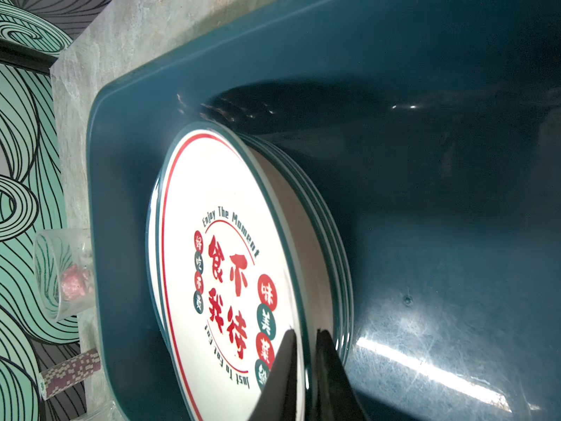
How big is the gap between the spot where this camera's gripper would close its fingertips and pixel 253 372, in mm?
80

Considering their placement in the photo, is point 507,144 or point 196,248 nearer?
point 507,144

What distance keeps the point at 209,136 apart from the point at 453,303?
15.6 cm

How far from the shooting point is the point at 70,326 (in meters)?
0.562

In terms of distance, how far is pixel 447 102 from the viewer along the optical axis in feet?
0.354

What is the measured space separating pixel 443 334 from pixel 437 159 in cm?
8.9

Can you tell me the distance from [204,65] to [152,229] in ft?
0.495

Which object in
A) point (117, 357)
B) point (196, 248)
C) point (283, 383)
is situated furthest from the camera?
point (117, 357)

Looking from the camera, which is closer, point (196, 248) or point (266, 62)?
point (266, 62)

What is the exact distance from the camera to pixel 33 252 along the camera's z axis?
0.519 meters

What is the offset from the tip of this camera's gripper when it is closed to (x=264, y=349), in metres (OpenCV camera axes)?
(-0.018, 0.027, 0.046)

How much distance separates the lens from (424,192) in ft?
0.392

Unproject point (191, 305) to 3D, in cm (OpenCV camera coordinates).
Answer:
(-7.4, 7.6, 21.2)

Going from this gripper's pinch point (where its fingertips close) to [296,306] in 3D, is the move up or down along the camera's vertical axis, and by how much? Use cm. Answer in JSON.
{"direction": "up", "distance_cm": 1.8}

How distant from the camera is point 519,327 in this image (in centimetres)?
10.1

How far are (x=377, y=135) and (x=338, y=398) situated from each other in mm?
119

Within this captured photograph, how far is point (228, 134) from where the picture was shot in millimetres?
119

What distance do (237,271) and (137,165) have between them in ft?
0.471

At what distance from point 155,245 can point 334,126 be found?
178 millimetres

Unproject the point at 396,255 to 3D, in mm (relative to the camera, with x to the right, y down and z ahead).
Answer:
(68, 24, 132)

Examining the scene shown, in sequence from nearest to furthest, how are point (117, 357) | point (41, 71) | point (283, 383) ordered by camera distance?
point (283, 383) < point (117, 357) < point (41, 71)

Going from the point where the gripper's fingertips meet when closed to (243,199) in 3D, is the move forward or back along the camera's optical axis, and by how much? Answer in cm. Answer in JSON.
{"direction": "forward", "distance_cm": 4.1}

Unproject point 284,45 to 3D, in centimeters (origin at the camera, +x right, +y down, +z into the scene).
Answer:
(0.2, -6.3, 9.6)

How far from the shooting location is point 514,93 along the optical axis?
0.304 ft

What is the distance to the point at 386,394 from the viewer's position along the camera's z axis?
0.471 ft

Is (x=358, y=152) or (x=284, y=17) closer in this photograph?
(x=284, y=17)

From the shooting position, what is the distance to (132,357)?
237mm
